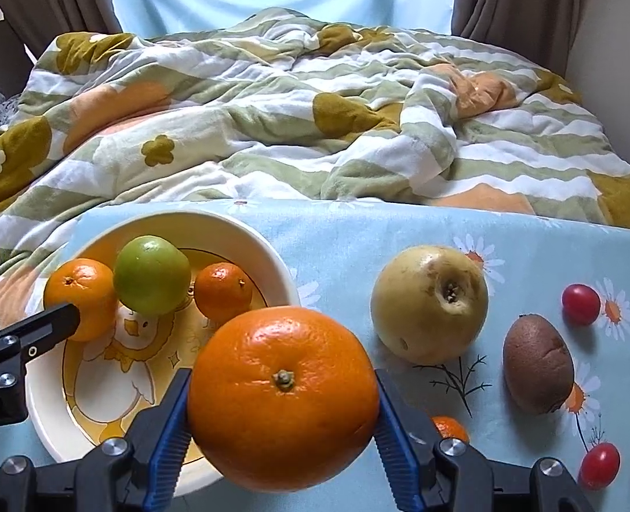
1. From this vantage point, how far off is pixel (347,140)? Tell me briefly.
About 613 mm from the camera.
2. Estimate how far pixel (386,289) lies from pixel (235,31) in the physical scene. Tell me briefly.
The distance is about 1082 mm.
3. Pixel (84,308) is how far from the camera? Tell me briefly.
Roughly 192 mm from the viewpoint.
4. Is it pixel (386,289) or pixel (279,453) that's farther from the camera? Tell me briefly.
Pixel (386,289), I'd say.
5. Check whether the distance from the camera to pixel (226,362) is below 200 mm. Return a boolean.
true
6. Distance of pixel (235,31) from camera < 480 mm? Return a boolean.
false
